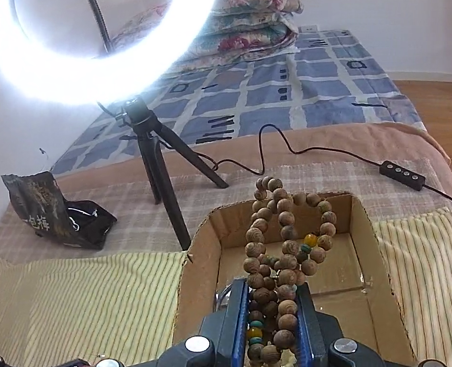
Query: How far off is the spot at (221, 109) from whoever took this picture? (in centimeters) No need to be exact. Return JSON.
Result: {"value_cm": 73}
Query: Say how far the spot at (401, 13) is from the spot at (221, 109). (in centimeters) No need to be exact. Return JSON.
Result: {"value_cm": 120}
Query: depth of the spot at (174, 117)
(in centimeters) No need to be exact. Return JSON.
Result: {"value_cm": 77}
